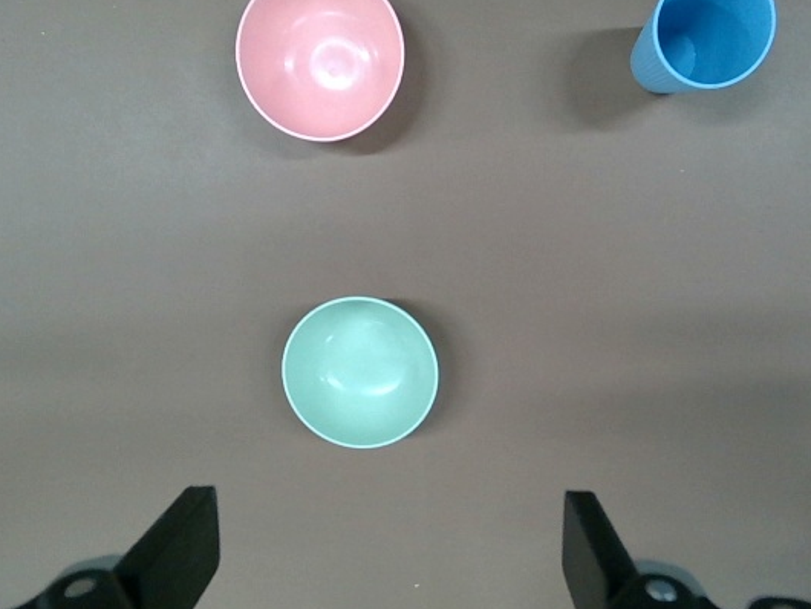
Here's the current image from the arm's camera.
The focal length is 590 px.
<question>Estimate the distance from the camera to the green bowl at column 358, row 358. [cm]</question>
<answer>About 55.1 cm.</answer>
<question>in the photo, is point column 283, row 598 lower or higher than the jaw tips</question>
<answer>In the photo, point column 283, row 598 appears lower than the jaw tips.</answer>
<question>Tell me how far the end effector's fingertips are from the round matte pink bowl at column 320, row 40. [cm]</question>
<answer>44.5 cm in a straight line.</answer>
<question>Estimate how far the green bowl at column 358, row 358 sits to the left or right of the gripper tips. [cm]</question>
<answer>Best guess: 5.7 cm left.</answer>
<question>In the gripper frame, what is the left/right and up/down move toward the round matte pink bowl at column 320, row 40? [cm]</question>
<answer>You'd move 8.4 cm left and 23.1 cm up.</answer>
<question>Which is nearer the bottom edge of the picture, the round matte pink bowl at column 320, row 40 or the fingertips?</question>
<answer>The fingertips are nearer the bottom of the picture than the round matte pink bowl at column 320, row 40.</answer>
